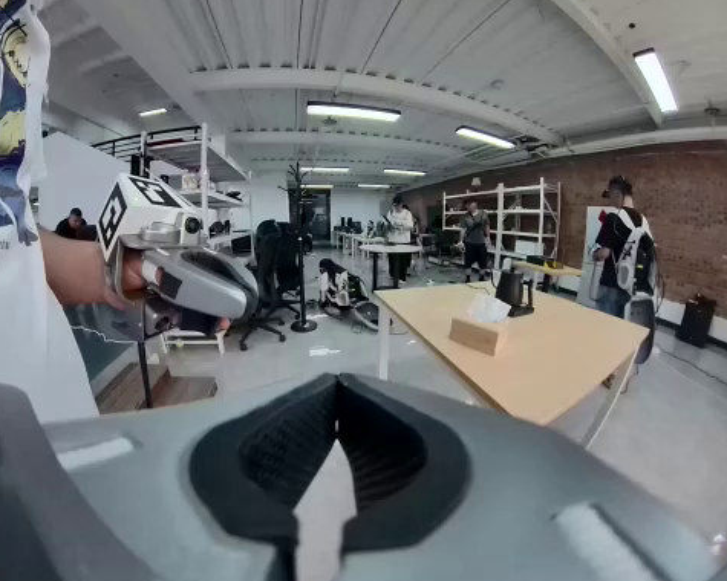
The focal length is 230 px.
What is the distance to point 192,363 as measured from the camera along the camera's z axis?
165.2cm

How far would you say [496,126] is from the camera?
3.104 m

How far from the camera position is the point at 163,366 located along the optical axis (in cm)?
126.7

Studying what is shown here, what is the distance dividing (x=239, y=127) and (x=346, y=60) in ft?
8.185

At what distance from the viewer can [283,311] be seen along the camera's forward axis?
112.45 inches

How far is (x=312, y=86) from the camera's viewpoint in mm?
1905

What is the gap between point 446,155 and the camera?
462.3 centimetres

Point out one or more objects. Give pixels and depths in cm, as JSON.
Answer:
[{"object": "tissue box", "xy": [475, 335], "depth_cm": 70.7}]

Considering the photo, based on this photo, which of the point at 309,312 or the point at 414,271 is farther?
the point at 414,271

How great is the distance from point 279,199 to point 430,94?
4.396m

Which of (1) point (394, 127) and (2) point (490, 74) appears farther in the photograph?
(1) point (394, 127)

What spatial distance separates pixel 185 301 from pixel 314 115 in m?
4.003

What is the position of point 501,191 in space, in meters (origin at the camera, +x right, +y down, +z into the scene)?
(2.832, -1.908, 4.090)

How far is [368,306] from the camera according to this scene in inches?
106.16

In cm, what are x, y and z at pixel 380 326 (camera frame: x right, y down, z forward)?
(10.1, 21.5, 138.3)

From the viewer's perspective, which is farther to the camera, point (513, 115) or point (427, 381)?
point (513, 115)

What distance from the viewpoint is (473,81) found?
200.1 centimetres

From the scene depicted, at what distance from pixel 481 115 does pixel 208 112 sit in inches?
149.94
